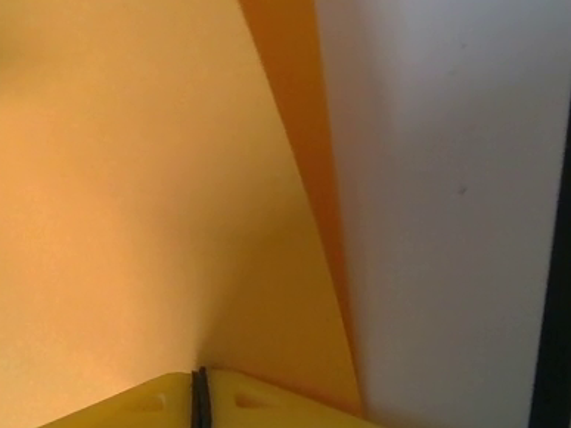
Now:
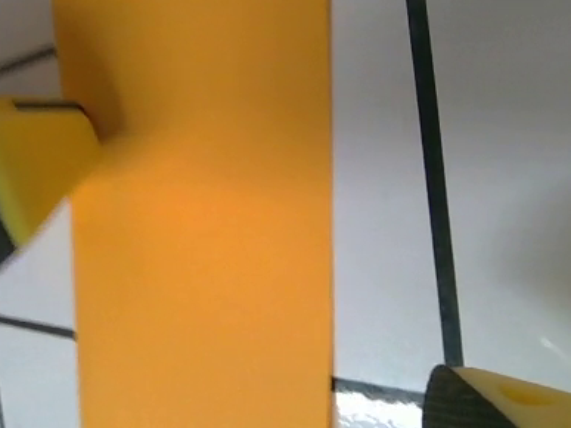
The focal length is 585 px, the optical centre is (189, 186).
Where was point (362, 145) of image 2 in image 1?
[430, 87]
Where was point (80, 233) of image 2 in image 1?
out of view
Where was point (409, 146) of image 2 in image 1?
[536, 103]
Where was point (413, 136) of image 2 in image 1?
[551, 83]
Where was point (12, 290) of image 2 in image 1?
out of view
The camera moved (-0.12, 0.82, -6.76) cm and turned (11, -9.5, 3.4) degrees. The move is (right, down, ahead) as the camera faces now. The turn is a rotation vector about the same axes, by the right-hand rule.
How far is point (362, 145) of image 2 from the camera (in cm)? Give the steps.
Match in image 1: (430, 87)
Lens distortion: small
With the camera's turn undone = (430, 87) rotated by (-11, 9.5, -3.4) degrees = (544, 179)
Shift in x = 544 - 362 = 182 px
Pixels from centre = 544 - 189 = 355 px
Depth = (focal length * move right - pixels from centre * move ahead) / shift = (585 * (-0.12) - 355 * (-6.76)) / 182 = (-70.2 - (-2399.8)) / 182 = 2329.6 / 182 = 12.8 cm
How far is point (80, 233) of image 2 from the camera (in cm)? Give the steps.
Match in image 1: out of view, so can't triangulate
Estimated depth ≈ 20.1 cm
